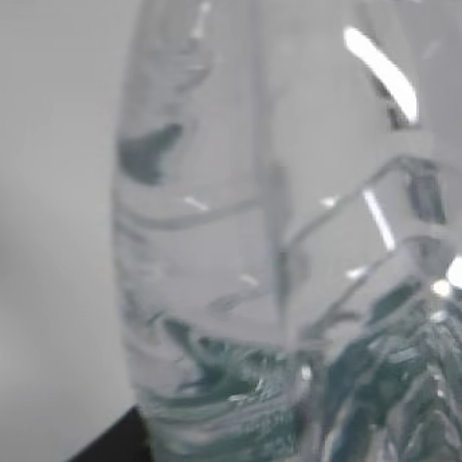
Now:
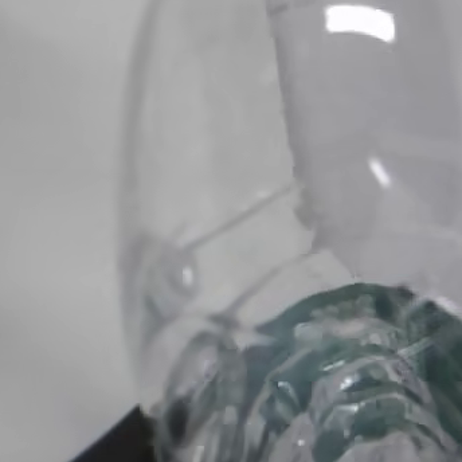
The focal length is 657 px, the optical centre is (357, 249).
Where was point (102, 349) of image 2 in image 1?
[58, 265]
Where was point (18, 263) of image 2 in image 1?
[10, 148]
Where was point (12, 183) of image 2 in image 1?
[33, 65]
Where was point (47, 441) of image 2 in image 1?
out of view
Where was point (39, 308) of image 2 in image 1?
[14, 201]
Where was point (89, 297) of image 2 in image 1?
[64, 208]
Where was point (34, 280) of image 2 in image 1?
[19, 170]
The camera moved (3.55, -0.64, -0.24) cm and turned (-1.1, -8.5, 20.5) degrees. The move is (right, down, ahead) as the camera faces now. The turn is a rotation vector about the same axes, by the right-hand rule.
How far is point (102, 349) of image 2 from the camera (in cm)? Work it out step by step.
In image 1: (58, 265)
Lens distortion: small
Without the rotation = (58, 265) rotated by (1.1, 8.5, -20.5) degrees = (188, 334)
Parallax in x = 188 - 102 = 86 px
Pixels from centre = 188 - 357 = -169 px
Depth = (focal length * move right - pixels from centre * move ahead) / parallax = (657 * 3.55 - (-169) * (-0.24)) / 86 = (2332.35 - 40.56) / 86 = 2291.79 / 86 = 26.6 cm
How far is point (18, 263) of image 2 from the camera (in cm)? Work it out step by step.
In image 1: (10, 148)
Lens distortion: small
Without the rotation = (10, 148) rotated by (1.1, 8.5, -20.5) degrees = (110, 246)
Parallax in x = 110 - 18 = 92 px
Pixels from centre = 110 - 357 = -247 px
Depth = (focal length * move right - pixels from centre * move ahead) / parallax = (657 * 3.55 - (-247) * (-0.24)) / 92 = (2332.35 - 59.28) / 92 = 2273.07 / 92 = 24.7 cm
